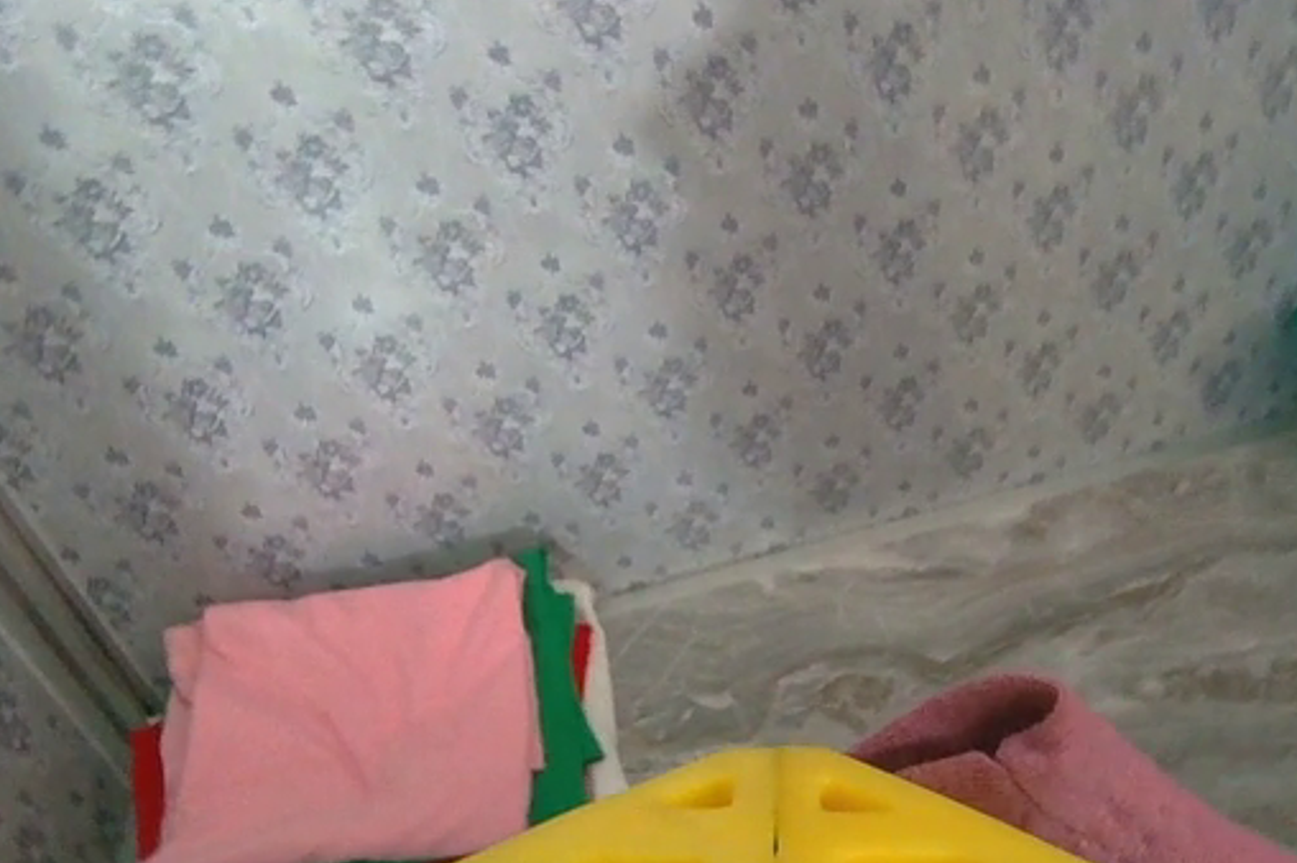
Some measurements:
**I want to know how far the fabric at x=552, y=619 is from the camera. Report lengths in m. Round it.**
The depth is 0.69 m.

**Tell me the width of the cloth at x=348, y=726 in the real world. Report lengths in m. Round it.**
I'd put it at 0.23 m.

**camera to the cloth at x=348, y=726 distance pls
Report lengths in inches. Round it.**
Close to 24 in.

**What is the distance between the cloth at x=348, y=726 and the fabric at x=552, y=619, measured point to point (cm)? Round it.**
Somewhere around 14 cm.

